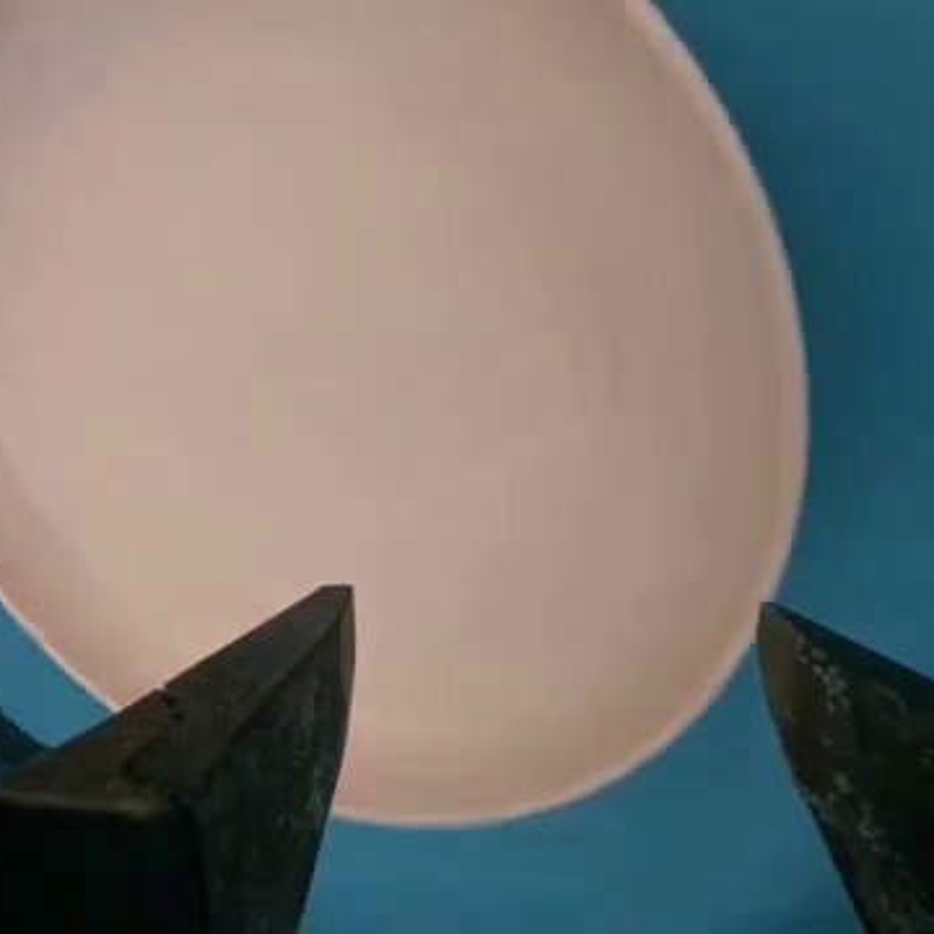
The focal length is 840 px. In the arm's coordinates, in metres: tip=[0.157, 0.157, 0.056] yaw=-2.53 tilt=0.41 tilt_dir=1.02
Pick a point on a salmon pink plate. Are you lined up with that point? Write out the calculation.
Salmon pink plate: at (320, 390)
Going straight down, the gripper lands at: (630, 434)
Error right in the picture: about -0.069 m
Error up in the picture: about -0.006 m (measured in the arm's xy plane; from this camera angle, the point appears above the landing spot)
Picture right, in the arm's axes = (cos(yaw), sin(yaw)) = (cos(-2.53), sin(-2.53)) = (-0.819, -0.574)
Picture up, in the arm's axes = (-sin(yaw), cos(yaw)) = (0.574, -0.819)
Move = error right * picture right + error up * picture up = -0.069 * (-0.819, -0.574) + (-0.006) * (0.574, -0.819) = (0.053, 0.045) m
New position = tip + move = (0.157, 0.157) + (0.053, 0.045) = (0.210, 0.202) m
Distance to move = sqrt(0.053^2 + 0.045^2) = 0.070 m
Lined up (within 0.02 m)? 0.070 >= 0.02, so no
